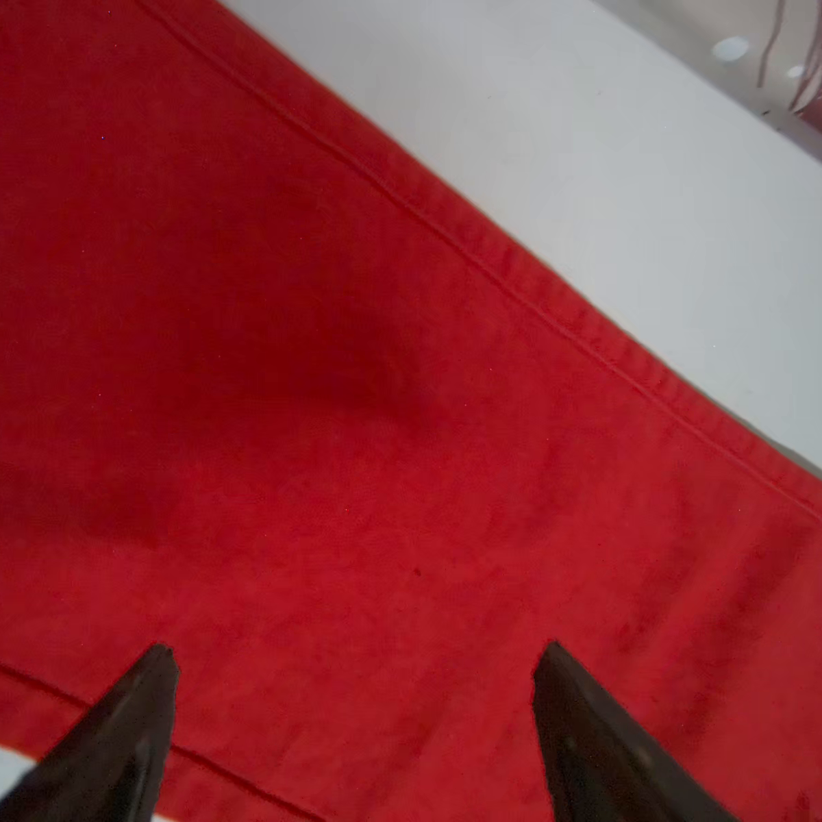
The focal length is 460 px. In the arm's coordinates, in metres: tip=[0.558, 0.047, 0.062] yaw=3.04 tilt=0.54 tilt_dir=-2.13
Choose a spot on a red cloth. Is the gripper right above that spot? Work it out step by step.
Red cloth: pixel (137, 372)
Where the gripper would land: (310, 591)
Error right in the image ≈ -0.046 m
Error up in the image ≈ 0.059 m
Image right, in the arm's axes = (cos(yaw), sin(yaw)) = (cos(3.04), sin(3.04)) = (-0.995, 0.101)
Image up, in the arm's axes = (-sin(yaw), cos(yaw)) = (-0.101, -0.995)
Move = error right × image right + error up × image up = -0.046 × (-0.995, 0.101) + 0.059 × (-0.101, -0.995) = (0.040, -0.063) m
New position = tip + move = (0.558, 0.047) + (0.040, -0.063) = (0.598, -0.016) m
Length of the move = √(0.040² + (-0.063)²) = 0.075 m
Lined up (within 0.02 m)? 0.075 ≥ 0.02, so no
